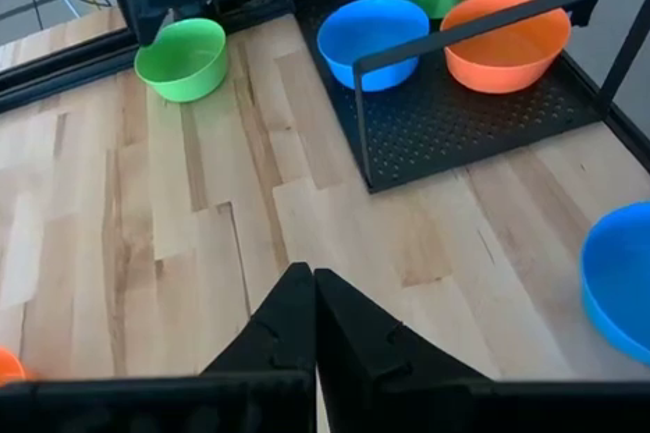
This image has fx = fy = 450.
remaining gripper advance to the blue bowl at (649, 263) - 0.21 meters
the blue bowl at (649, 263) side relative to gripper (left/right) - right
